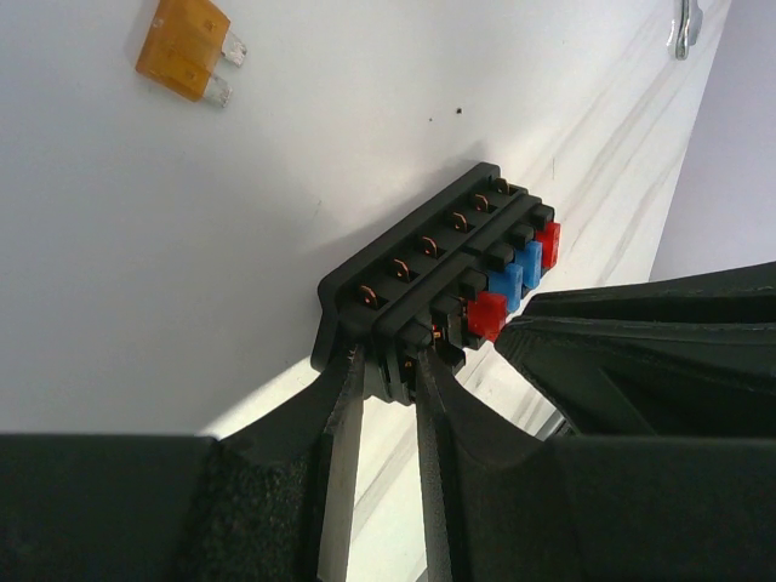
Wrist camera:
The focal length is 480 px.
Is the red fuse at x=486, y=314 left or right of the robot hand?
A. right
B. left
A
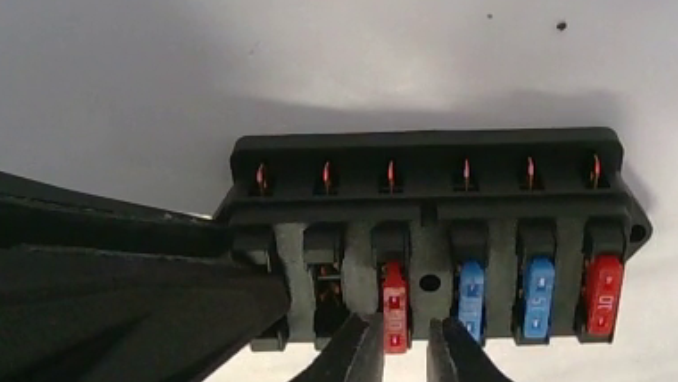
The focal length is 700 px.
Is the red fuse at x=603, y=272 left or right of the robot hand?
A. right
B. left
A
